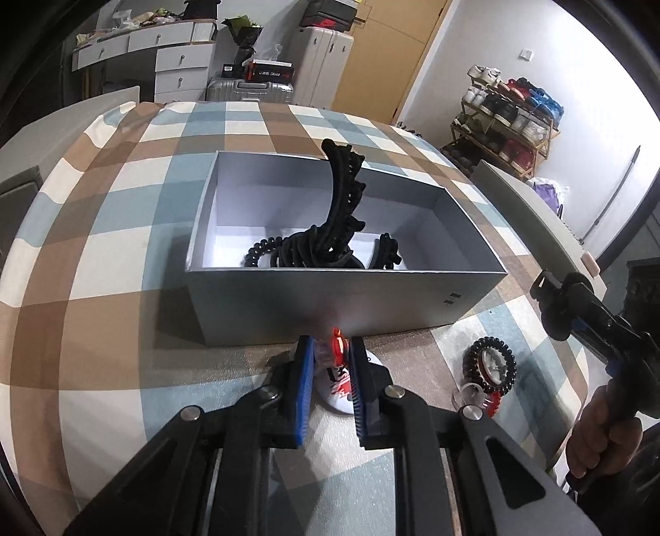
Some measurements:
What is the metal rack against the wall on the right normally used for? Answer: It is normally used for storing shoes.
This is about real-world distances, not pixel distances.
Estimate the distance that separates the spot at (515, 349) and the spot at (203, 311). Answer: About 10.0 inches.
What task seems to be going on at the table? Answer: Small accessories seem to be getting picked up with a gripper and put into an open box.
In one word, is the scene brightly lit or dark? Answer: Bright
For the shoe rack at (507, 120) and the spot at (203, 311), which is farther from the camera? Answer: The shoe rack at (507, 120).
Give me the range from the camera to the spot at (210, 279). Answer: About 3.2 inches.
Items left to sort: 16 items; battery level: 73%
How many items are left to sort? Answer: There are 16 items left to sort.
